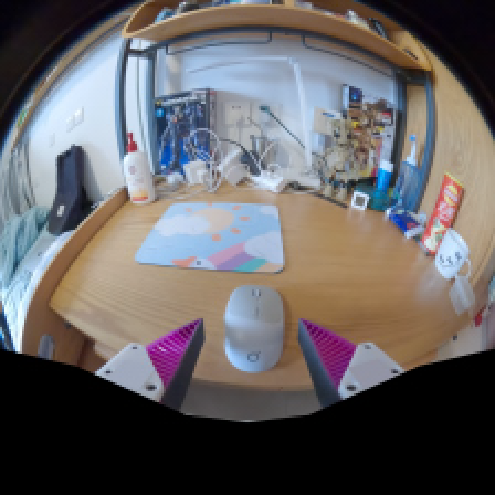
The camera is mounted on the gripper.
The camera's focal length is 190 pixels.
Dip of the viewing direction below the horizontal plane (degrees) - 40 degrees
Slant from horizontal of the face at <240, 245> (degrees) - 1 degree
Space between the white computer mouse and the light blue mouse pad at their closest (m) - 0.055 m
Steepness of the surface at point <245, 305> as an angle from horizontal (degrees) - 11 degrees
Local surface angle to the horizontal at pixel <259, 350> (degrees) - 40 degrees
